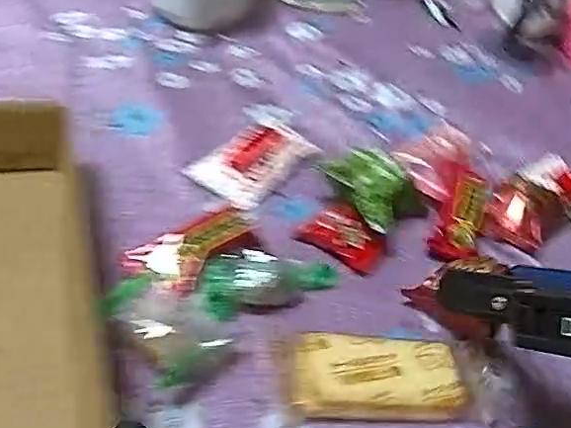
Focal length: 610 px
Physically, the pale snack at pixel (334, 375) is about 8 centimetres in length.
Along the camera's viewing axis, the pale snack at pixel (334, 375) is 23 centimetres out.
